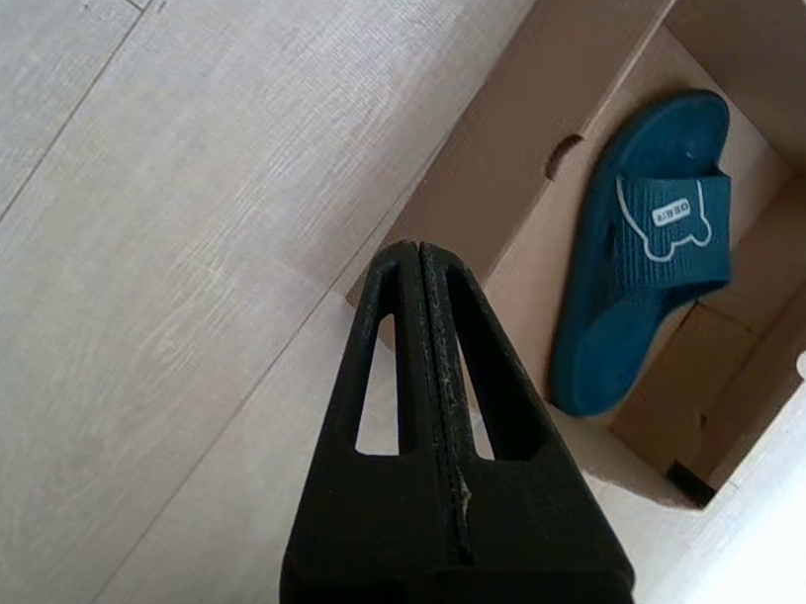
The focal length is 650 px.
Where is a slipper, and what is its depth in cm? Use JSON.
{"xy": [653, 231], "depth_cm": 48.0}
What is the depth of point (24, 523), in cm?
41.4
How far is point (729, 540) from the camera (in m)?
0.76
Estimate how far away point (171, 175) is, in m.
0.38
